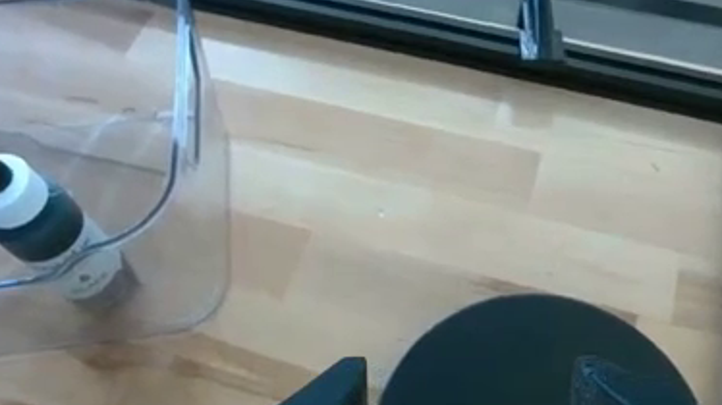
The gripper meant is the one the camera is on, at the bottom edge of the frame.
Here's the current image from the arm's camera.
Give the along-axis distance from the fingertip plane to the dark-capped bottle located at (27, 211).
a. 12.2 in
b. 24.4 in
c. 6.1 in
c. 6.1 in
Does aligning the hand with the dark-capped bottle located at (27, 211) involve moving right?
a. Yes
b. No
b. No
